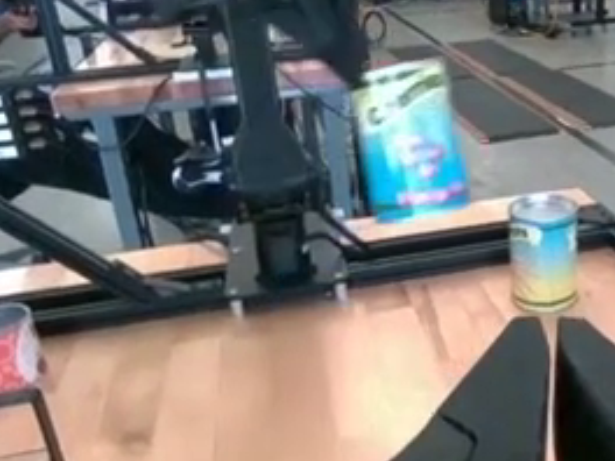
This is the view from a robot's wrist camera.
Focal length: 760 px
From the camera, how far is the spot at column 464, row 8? 5.75 meters
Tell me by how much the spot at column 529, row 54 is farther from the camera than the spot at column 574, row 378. 4.86 meters
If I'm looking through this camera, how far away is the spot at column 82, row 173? 2.04 meters
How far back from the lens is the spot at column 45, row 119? 1.97 meters
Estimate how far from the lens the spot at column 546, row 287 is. 0.71 meters
